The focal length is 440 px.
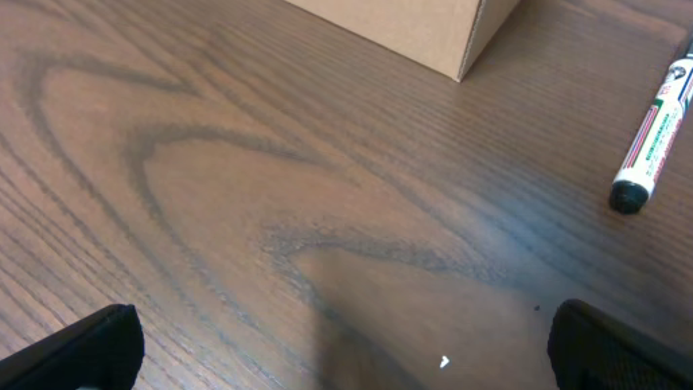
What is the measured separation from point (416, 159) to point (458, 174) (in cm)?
2.2

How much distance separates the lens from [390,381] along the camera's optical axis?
0.174 m

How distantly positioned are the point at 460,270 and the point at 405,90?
0.338 ft

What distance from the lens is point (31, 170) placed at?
0.723 feet

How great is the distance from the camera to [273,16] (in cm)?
26.8

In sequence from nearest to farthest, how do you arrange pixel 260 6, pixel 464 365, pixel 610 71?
1. pixel 464 365
2. pixel 610 71
3. pixel 260 6

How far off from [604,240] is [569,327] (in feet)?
0.428

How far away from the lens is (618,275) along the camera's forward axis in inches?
7.50

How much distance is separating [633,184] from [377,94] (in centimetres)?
12.9

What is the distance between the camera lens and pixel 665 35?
0.255 m

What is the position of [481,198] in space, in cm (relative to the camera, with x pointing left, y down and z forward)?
(-6.4, 0.1, 20.8)

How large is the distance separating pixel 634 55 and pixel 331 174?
18.9cm

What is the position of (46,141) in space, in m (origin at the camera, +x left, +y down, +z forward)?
(0.160, -0.028, 0.228)

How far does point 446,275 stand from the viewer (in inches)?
7.57

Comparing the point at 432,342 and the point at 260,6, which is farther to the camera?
the point at 260,6

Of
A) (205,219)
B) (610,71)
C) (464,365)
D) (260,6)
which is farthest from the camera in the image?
(260,6)

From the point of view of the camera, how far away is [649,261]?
0.193 metres

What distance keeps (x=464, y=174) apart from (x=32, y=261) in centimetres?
20.7

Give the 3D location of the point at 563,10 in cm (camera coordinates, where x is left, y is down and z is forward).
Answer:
(-13.4, -11.5, 26.6)

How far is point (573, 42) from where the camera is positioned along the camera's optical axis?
25.3cm

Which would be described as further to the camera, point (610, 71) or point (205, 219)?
point (610, 71)

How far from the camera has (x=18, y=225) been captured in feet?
0.677

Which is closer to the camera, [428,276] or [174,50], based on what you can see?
[428,276]
